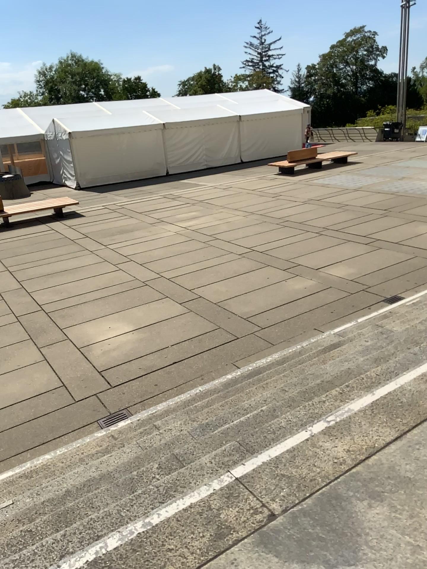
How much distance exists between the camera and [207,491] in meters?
2.02

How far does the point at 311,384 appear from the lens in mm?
3371

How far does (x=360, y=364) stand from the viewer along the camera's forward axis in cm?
345

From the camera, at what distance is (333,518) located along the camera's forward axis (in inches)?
72.4

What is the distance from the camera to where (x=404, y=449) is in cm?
215

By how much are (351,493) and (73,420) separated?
3.30 meters

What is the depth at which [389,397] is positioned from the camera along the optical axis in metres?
2.56

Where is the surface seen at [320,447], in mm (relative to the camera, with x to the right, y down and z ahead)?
(512, 801, 2238)

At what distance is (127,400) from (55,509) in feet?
8.03

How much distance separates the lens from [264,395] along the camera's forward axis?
3.47m

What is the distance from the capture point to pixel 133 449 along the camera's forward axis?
3125 mm

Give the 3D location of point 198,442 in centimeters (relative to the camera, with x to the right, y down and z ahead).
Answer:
(-9, 97, 277)

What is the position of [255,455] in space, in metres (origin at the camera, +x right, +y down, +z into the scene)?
(0.21, 0.86, 2.27)

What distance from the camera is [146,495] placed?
2246 mm

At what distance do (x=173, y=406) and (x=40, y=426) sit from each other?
4.40 feet
